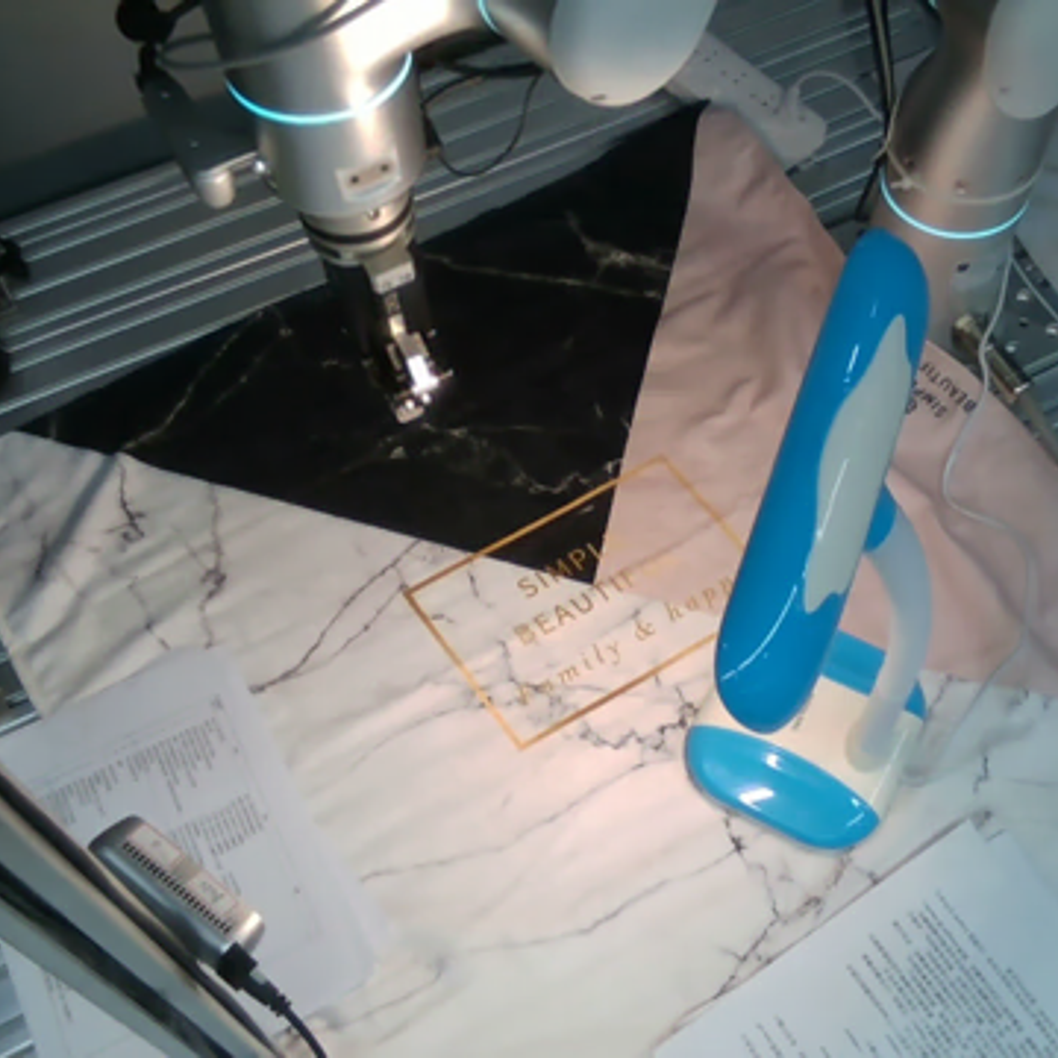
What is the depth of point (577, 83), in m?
0.668
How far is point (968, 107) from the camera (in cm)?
99.8
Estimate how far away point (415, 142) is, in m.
0.768
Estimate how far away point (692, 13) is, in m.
0.667
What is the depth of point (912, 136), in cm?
105.6
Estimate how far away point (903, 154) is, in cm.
107.7
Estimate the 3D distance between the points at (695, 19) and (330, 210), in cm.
23.4
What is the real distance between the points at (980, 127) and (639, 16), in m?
0.450
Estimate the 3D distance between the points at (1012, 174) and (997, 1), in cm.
17.6
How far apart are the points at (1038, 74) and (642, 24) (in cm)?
42.9
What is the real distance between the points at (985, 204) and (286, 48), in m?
0.609
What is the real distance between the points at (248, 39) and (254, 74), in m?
0.023
